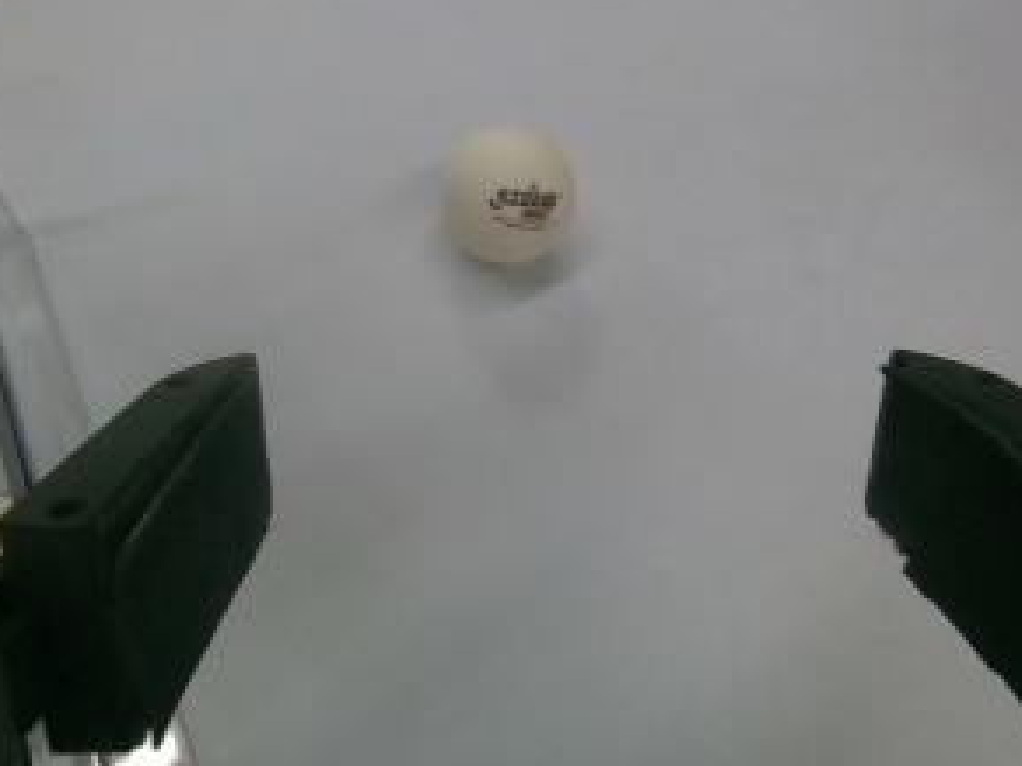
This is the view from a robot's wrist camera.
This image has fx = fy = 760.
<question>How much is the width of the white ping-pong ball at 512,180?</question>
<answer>3.7 cm</answer>
